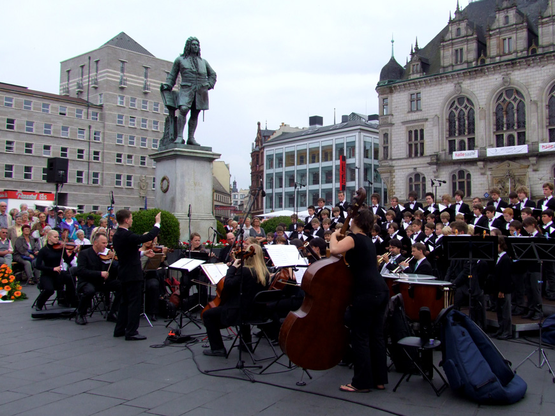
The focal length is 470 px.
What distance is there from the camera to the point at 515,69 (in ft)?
142

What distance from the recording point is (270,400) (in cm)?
500

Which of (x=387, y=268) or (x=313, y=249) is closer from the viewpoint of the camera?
(x=313, y=249)

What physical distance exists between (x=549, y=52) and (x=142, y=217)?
41.2 meters

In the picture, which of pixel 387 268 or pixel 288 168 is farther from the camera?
pixel 288 168

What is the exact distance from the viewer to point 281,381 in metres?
5.70

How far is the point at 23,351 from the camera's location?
277 inches

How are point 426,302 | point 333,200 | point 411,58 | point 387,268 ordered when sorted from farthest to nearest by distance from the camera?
1. point 333,200
2. point 411,58
3. point 387,268
4. point 426,302

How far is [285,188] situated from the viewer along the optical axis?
72.0 metres

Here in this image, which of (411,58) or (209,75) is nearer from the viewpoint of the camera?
(209,75)

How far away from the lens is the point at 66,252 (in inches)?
428

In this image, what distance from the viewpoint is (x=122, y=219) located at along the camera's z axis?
8044 mm

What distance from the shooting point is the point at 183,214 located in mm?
13920

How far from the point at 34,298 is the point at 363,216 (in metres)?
10.3

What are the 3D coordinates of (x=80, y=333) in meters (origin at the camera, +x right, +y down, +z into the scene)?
(-3.47, 2.22, 8.35)

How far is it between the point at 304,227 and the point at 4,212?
1081 centimetres

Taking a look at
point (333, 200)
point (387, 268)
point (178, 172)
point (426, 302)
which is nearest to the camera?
point (426, 302)

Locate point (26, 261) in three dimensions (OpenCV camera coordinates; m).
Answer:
(-7.80, 1.68, 14.72)

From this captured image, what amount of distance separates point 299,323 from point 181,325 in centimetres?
359

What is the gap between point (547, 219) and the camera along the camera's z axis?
32.0 feet

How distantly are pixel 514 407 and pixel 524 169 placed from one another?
1690 inches

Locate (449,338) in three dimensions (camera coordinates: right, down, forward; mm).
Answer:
(1891, 1432, 5158)

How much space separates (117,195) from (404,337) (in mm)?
61683
